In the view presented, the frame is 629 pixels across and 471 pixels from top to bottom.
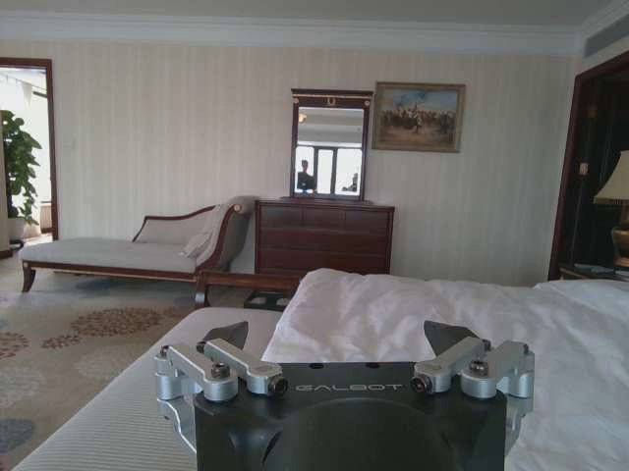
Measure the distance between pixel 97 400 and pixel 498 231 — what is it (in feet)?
11.55

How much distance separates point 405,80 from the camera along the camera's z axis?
3.48m

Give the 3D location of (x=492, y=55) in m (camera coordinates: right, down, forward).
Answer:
(1.560, -1.652, 3.420)

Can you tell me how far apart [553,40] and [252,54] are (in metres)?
2.67

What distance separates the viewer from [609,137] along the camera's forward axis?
10.667 ft

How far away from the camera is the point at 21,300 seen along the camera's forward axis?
2941mm

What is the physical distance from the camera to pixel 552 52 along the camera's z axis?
339.1 cm

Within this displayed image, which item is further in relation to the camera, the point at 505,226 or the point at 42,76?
the point at 42,76

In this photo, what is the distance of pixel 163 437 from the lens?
33.34 inches

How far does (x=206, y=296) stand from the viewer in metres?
1.81

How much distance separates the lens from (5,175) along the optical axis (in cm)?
445.9

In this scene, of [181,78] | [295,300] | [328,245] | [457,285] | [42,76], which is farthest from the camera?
[42,76]

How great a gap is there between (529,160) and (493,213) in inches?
22.35

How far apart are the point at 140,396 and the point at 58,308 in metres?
2.32

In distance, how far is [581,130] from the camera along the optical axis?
10.990 ft

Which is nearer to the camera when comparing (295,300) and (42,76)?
(295,300)

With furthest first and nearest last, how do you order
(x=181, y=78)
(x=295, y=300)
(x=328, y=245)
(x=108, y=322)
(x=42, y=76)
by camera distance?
(x=42, y=76)
(x=181, y=78)
(x=328, y=245)
(x=108, y=322)
(x=295, y=300)

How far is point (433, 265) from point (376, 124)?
143.2 centimetres

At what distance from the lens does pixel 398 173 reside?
3601 mm

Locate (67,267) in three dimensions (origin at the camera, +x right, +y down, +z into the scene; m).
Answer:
(-2.016, 0.214, 3.097)

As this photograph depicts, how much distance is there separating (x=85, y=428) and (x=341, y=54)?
3.44 metres

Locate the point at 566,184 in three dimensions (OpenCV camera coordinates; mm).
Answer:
(2217, -498, 3426)

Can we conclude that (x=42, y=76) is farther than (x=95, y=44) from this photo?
Yes
